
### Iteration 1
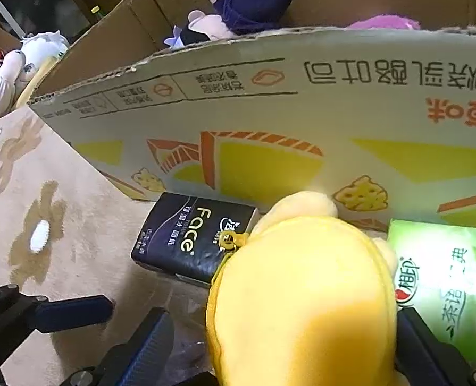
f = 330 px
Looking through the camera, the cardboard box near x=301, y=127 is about 11 cm away.
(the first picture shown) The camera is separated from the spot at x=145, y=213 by 23 cm.

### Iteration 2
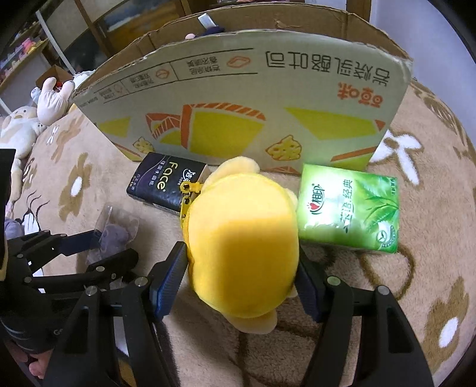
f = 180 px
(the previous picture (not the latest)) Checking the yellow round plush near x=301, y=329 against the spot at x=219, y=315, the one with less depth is the yellow round plush near x=301, y=329.
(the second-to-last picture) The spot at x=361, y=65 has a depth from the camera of 8 cm.
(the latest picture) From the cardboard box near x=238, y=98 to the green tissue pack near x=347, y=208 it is 9 cm.
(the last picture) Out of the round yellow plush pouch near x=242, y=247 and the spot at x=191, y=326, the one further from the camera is the spot at x=191, y=326.
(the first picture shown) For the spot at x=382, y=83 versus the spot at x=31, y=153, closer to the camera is the spot at x=382, y=83.
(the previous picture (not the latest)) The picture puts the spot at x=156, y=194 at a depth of 21 cm.
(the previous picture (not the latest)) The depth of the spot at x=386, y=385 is 9 cm.
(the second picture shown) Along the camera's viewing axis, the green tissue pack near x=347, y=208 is 9 cm out.
